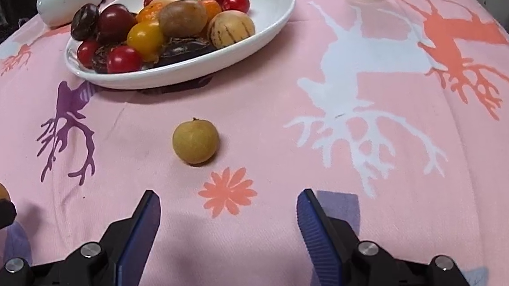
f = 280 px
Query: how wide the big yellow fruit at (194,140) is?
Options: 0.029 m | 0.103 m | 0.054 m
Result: 0.029 m
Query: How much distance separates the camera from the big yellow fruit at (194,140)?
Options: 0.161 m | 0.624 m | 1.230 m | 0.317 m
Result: 0.161 m
